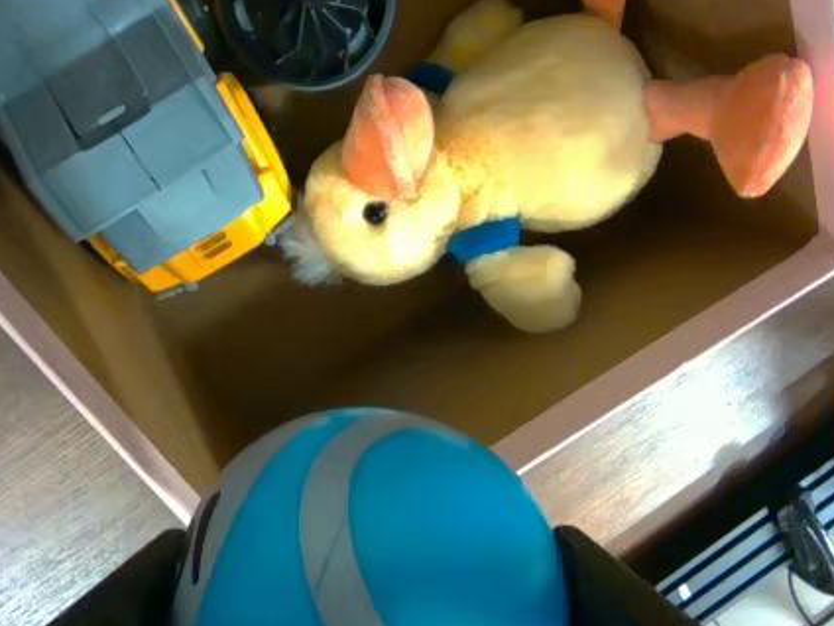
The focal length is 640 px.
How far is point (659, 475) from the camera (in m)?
0.335
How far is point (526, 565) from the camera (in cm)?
7.8
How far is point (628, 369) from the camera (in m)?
0.179
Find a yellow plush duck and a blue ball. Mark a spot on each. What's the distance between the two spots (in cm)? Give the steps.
Yellow plush duck: at (534, 146), depth ≈ 17.5 cm
Blue ball: at (370, 579), depth ≈ 7.2 cm
Gap across the image ≈ 9.1 cm
Depth gap = 17.5 - 7.2 = 10.3 cm
Distance = sqrt(gap across the image^2 + depth gap^2) = sqrt(9.1^2 + 10.3^2) = 13.7 cm
